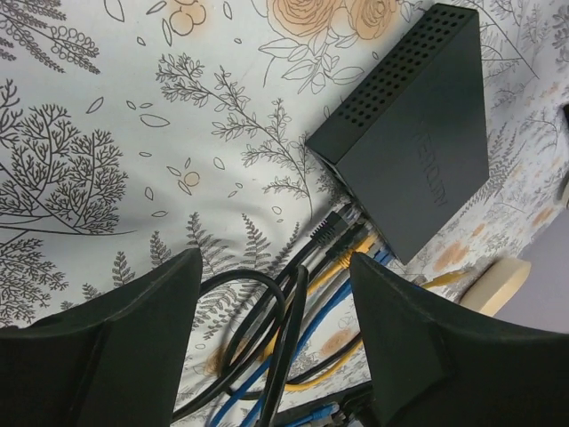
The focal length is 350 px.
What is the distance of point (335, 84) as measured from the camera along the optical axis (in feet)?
0.561

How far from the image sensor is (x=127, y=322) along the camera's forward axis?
0.255 ft

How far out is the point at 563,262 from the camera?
651 mm

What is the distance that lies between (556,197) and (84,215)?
668mm

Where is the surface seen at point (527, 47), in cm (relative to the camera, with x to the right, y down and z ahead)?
(18.3, -12.3, 25.2)

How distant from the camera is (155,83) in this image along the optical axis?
0.125 m

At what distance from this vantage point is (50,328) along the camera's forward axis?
2.56 inches

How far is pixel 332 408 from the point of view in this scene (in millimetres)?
480

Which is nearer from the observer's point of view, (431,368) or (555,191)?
(431,368)

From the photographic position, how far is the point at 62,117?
0.115 metres

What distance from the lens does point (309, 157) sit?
0.190m

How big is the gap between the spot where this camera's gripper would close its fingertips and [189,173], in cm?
5.3

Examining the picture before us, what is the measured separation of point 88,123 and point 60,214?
0.038 m

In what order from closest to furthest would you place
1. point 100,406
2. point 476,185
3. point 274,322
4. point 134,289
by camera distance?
point 100,406, point 134,289, point 274,322, point 476,185

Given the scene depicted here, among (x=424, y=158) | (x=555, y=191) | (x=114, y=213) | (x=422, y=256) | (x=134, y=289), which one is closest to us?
(x=134, y=289)

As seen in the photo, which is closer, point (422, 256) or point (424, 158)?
point (424, 158)

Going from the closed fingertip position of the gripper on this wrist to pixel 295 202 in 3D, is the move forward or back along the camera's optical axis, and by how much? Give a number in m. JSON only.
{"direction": "forward", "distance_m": 0.054}

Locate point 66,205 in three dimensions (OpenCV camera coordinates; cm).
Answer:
(-8.0, -0.4, 13.1)

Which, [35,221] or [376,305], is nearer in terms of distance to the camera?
[376,305]

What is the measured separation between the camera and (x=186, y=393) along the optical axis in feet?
0.838

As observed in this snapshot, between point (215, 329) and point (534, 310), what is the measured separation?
711 millimetres

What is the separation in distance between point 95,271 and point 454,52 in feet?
0.649

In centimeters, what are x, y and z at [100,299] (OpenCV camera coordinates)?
(-4.6, 2.2, 9.0)

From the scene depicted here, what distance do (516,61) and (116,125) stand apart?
0.280 meters

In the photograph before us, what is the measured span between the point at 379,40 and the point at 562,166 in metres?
0.455

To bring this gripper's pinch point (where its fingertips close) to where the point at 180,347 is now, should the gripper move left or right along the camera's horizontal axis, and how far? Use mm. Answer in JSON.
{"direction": "left", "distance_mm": 32}

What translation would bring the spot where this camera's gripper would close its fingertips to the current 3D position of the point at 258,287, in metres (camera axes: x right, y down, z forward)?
(-0.011, 0.029, 0.081)
